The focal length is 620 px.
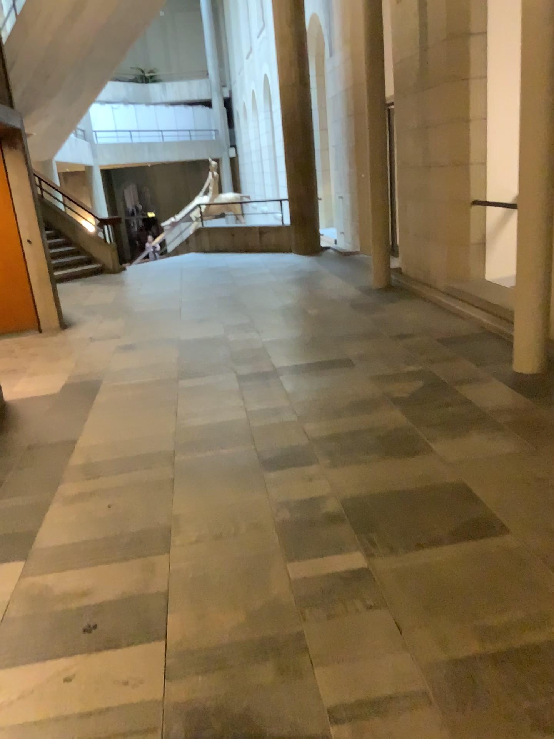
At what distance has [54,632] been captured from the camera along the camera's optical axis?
2.13 metres

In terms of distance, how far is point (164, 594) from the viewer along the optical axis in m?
2.27

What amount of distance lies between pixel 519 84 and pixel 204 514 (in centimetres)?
315

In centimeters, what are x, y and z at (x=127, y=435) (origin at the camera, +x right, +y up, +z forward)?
(-90, -45, 374)

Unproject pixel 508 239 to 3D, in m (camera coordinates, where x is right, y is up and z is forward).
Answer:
(1.62, 0.85, 4.32)

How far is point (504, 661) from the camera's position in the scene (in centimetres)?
184

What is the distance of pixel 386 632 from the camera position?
199 centimetres

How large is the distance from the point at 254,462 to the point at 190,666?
1.39 meters

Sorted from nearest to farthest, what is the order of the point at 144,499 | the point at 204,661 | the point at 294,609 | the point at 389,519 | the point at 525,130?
the point at 204,661 → the point at 294,609 → the point at 389,519 → the point at 144,499 → the point at 525,130

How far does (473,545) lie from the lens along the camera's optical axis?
7.82ft

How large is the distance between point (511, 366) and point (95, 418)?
2.79 meters

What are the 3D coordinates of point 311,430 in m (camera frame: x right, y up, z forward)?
(0.21, -0.39, 3.55)

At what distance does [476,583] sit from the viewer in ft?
7.15

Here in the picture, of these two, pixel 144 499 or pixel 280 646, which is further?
pixel 144 499

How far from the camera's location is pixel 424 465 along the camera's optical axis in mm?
3053

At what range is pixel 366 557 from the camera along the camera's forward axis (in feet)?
7.80

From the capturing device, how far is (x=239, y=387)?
4.34 meters

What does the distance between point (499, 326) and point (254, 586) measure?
10.5 ft

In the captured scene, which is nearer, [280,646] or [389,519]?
[280,646]

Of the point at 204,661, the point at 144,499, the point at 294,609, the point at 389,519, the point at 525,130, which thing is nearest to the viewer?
the point at 204,661

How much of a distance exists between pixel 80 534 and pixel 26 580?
33 cm

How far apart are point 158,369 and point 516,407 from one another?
8.86 ft
